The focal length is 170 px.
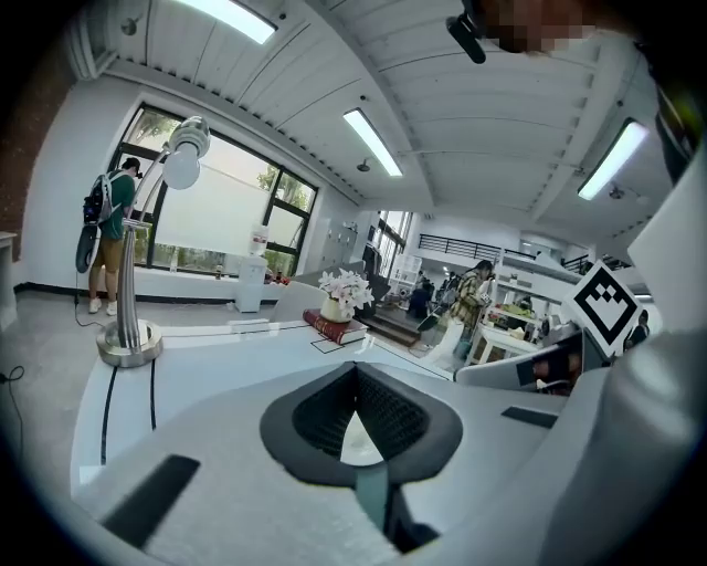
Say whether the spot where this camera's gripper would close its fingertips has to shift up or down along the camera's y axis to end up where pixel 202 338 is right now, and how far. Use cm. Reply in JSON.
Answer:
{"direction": "down", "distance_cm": 9.2}

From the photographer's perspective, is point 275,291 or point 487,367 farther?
point 275,291

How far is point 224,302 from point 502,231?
277.14 inches

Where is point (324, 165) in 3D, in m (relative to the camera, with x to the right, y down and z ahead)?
(-0.570, -2.295, 2.895)

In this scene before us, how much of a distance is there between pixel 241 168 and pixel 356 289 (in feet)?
9.955

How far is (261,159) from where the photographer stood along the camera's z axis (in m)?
2.297

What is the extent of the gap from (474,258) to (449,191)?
2.663 metres

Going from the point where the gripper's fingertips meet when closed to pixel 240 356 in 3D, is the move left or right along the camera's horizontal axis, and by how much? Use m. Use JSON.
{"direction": "left", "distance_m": 0.270}

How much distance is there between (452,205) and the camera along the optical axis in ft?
9.488

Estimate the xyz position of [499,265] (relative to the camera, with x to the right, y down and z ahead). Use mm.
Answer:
(2199, -224, 2017)

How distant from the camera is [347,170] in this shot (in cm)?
297.4

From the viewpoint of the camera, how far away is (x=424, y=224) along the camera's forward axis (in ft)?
16.736

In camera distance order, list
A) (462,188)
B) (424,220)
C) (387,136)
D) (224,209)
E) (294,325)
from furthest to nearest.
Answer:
(424,220)
(462,188)
(224,209)
(387,136)
(294,325)

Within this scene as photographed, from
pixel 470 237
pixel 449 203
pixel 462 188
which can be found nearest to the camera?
pixel 462 188

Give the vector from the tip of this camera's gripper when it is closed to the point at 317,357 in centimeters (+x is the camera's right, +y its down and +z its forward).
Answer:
(-10.6, 15.9, 32.1)

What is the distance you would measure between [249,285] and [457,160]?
3.476 meters

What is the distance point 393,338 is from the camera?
2.784 m

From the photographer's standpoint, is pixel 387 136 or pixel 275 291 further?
pixel 275 291

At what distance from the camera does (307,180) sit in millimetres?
3109

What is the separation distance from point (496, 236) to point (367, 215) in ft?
13.270

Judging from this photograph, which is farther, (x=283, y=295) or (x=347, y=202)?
(x=347, y=202)

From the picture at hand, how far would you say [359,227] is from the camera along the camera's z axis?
4.353m

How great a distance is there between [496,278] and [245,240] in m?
4.066

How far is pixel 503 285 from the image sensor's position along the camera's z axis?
6.643ft

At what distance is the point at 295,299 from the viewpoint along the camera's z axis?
107.7cm

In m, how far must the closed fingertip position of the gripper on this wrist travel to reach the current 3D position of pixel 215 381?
0.316

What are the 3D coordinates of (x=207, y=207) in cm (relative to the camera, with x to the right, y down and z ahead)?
(-218.3, -110.4, 190.2)
